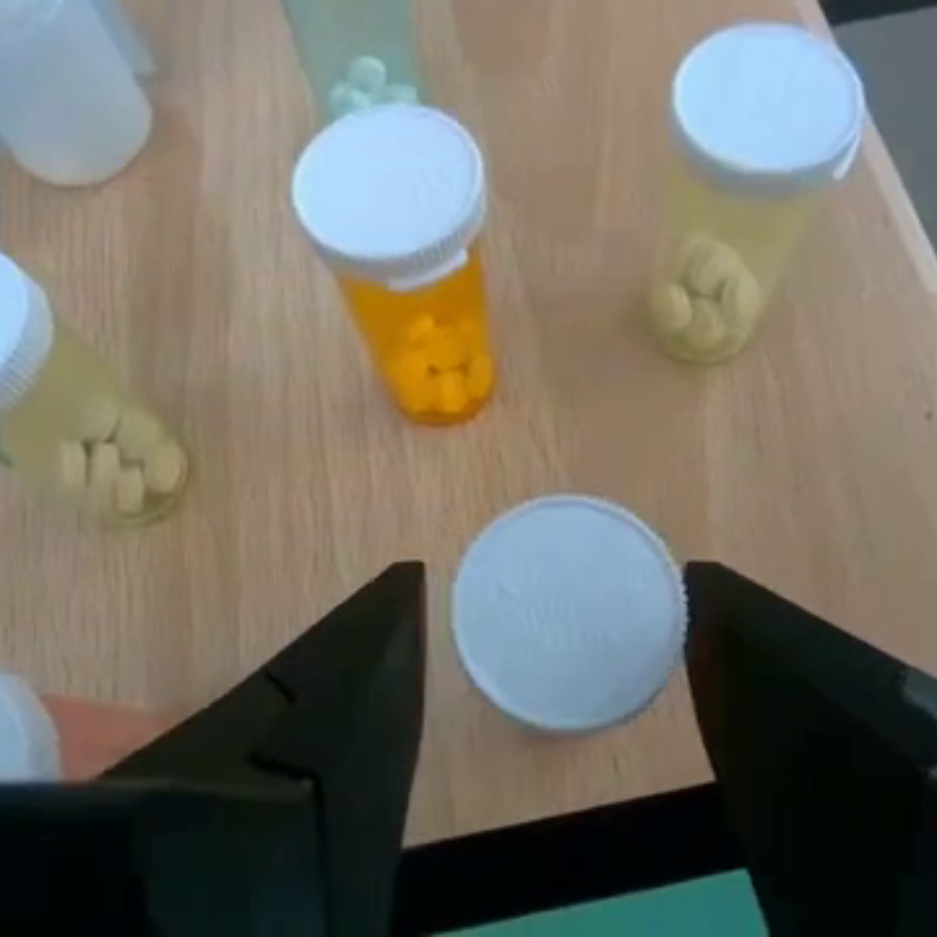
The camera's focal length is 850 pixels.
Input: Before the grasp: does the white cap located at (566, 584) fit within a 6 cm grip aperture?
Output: Yes
